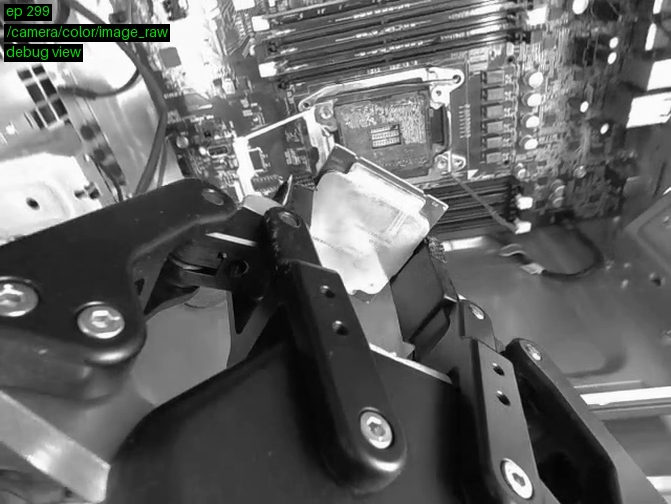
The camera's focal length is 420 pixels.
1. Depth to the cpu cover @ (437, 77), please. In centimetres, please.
About 25.0 cm from the camera.
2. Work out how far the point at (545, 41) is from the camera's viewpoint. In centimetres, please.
I'd say 23.9 cm.
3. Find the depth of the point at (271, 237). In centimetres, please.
10.2 cm or so.
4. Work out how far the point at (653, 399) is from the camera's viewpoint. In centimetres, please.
It's roughly 19.0 cm from the lens.
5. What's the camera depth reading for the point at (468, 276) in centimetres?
About 29.1 cm.
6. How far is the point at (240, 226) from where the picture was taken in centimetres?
The point at (240, 226) sits about 10.8 cm away.
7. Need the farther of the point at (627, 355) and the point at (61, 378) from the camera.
The point at (627, 355) is further.
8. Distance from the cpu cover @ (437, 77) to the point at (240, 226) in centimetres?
Around 19.4 cm.
